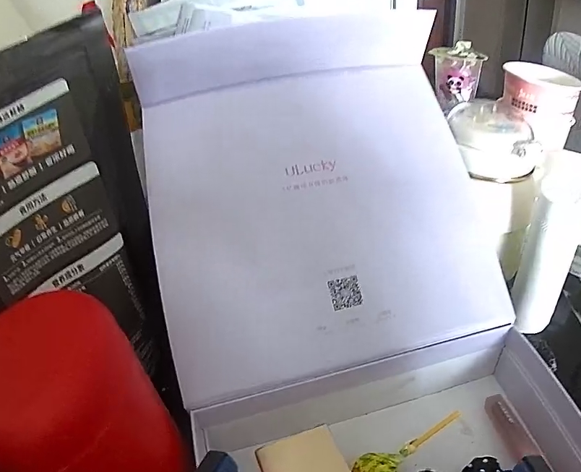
Question: Along the optical axis, what's the offset from the spot at (223, 313) to the spot at (152, 358)? Tell me briefly.
Answer: by 0.040 m

Question: Would you say the spot at (218, 242) or the spot at (109, 397) is farther from the camera? Answer in a sentence.
Answer: The farther one is the spot at (218, 242).

Question: I need to know: is the spot at (138, 320) over 0.4 m from the camera? Write 1 for yes and 0 for no.
Answer: 0

Question: Judge whether the spot at (493, 151) lies more than 0.7 m away from the camera. Write 1 for yes and 0 for no.
Answer: 0

Question: Under 0.6 m from the camera, the spot at (463, 360)? Write 1 for yes and 0 for no.
Answer: 1

Question: Estimate the true distance between the spot at (223, 313) and the spot at (152, 358). Tell me briefly.
Answer: Roughly 0.083 m in a straight line.

